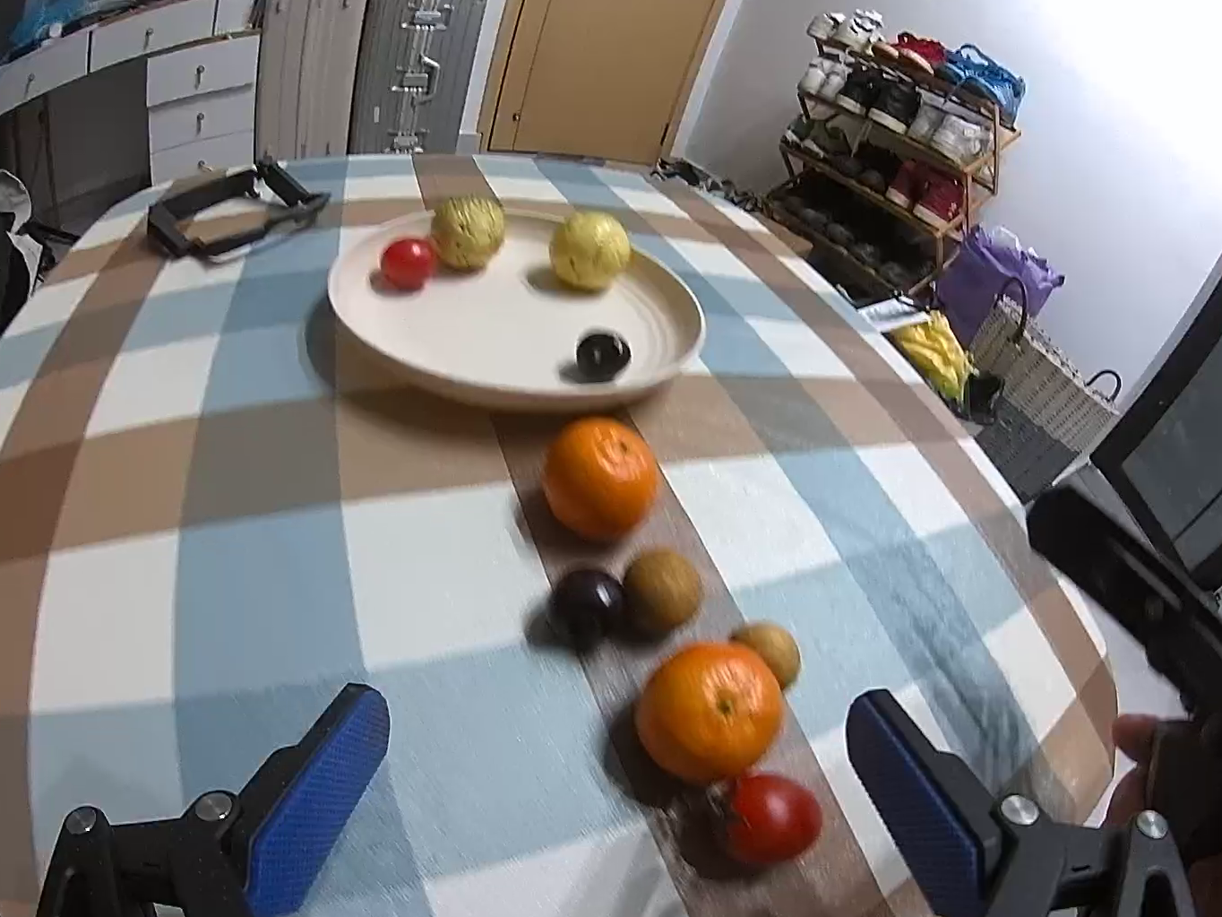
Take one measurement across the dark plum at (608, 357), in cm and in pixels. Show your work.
Real span: about 2.9 cm
Opposite edges: (575, 357), (631, 357)
Span in pixels = 631 - 575 = 56 px
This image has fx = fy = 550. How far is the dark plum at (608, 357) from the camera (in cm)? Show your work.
Depth = focal length * real span / span in pixels = 550 * 2.9 / 56 = 28.5 cm
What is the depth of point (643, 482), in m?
0.210
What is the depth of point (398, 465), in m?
0.225
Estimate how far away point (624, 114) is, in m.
2.504
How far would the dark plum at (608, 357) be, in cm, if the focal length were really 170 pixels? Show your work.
Depth = focal length * real span / span in pixels = 170 * 2.9 / 56 = 8.8 cm
